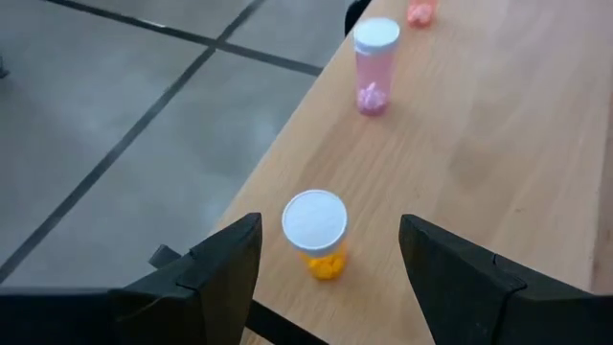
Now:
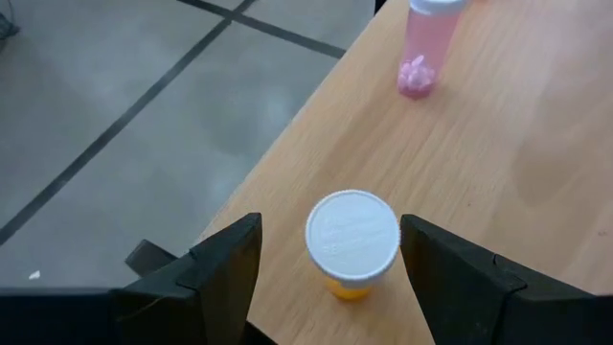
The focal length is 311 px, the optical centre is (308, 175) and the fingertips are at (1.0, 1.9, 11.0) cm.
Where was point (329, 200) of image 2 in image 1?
[299, 199]
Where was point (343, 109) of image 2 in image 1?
[314, 129]
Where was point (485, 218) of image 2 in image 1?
[430, 207]
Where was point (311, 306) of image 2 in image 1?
[297, 288]
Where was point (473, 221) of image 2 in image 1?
[421, 210]
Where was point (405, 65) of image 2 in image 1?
[361, 90]
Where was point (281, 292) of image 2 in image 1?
[273, 279]
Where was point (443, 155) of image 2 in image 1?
[396, 160]
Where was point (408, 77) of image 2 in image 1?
[365, 99]
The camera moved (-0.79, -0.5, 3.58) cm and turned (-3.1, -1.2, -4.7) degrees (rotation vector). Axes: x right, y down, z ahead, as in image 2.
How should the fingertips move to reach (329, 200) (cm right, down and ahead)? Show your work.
Match in image 1: (299, 199)
Lens distortion: small
Without the rotation = (299, 199) rotated by (3.1, 1.2, 4.7) degrees = (304, 182)
Parallax in x = 304 - 329 = -25 px
Pixels from centre = 304 - 308 = -4 px
Depth = (focal length * move right - pixels from centre * move ahead) / parallax = (311 * (-0.79) - (-4) * 3.58) / (-25) = (-245.69 - (-14.32)) / (-25) = -231.37 / (-25) = 9.3 cm
Right of the camera = (x - centre x) * depth / focal length = (329 - 308) * 9.3 / 311 = 0.6 cm
Down from the camera = (y - centre y) * depth / focal length = (200 - 175) * 9.3 / 311 = 0.7 cm
From the fingertips = (right, down, depth) - fingertips = (0.6, 0.7, 9.3) - (1.0, 1.9, 11.0) = (-0.4, -1.2, -1.7) cm
Between the fingers? maybe
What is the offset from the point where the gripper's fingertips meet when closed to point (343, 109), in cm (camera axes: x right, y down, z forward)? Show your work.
Match in image 1: (314, 129)
Lens distortion: small
Without the rotation = (314, 129) rotated by (3.1, 1.2, 4.7) degrees = (325, 113)
Parallax in x = 325 - 343 = -18 px
Pixels from centre = 325 - 308 = 17 px
Depth = (focal length * move right - pixels from centre * move ahead) / parallax = (311 * (-0.79) - 17 * 3.58) / (-18) = (-245.69 - 60.86) / (-18) = -306.55 / (-18) = 17.0 cm
Right of the camera = (x - centre x) * depth / focal length = (343 - 308) * 17.0 / 311 = 1.9 cm
Down from the camera = (y - centre y) * depth / focal length = (109 - 175) * 17.0 / 311 = -3.6 cm
From the fingertips = (right, down, depth) - fingertips = (1.9, -3.6, 17.0) - (1.0, 1.9, 11.0) = (0.9, -5.5, 6.0) cm
Between the fingers? no
